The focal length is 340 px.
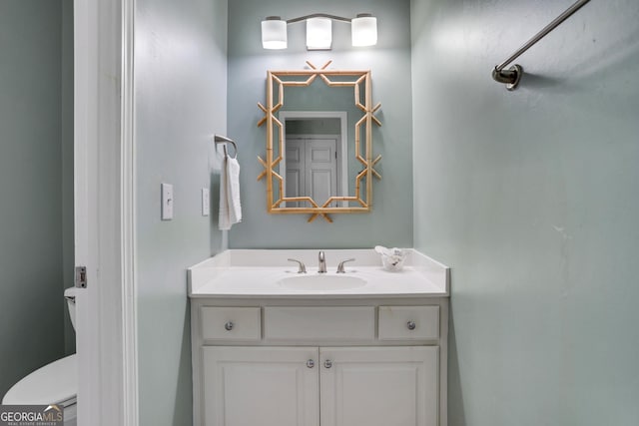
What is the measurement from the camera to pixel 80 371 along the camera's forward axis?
2.88 feet

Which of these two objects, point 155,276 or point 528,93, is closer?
point 528,93

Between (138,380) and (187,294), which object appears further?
(187,294)

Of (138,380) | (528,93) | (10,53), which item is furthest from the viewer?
(10,53)

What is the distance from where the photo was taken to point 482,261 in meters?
1.02

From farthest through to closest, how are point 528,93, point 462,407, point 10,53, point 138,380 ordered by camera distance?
point 10,53, point 462,407, point 138,380, point 528,93

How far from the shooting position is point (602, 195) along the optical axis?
569mm

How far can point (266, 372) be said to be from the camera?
1.34 m

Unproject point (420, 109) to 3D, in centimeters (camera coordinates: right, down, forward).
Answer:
(52, -53, 171)

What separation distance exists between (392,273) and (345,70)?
1.14m

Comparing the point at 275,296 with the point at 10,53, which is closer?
the point at 275,296

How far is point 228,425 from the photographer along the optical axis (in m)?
1.35

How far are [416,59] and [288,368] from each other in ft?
5.31

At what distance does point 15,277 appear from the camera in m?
1.60

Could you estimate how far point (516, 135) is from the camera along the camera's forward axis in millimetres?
820

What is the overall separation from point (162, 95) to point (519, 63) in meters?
1.04

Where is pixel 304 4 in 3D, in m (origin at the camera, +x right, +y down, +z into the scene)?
(-0.09, -1.17, 1.90)

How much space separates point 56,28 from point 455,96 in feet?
6.62

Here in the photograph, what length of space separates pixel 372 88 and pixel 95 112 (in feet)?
4.66

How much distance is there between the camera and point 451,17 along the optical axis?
4.11 ft

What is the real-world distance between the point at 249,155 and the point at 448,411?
1547mm

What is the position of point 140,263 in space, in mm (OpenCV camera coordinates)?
(-518, 147, 974)

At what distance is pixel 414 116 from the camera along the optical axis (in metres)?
1.84
